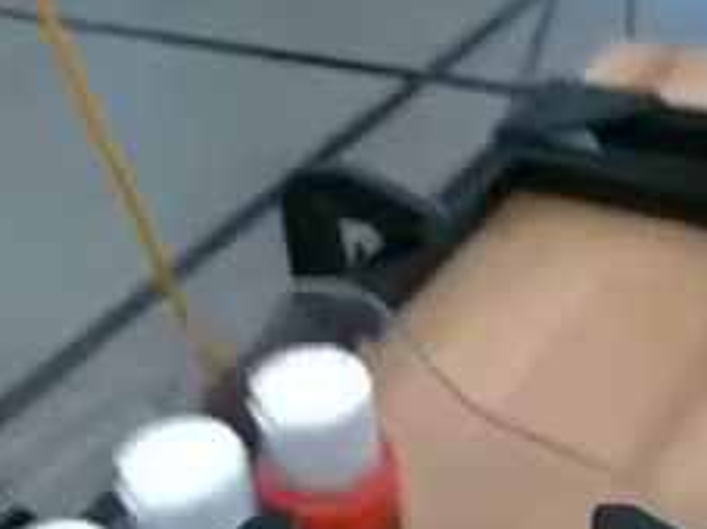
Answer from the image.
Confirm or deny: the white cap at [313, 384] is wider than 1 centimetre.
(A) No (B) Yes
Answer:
B
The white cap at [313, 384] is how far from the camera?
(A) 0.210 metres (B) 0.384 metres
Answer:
A
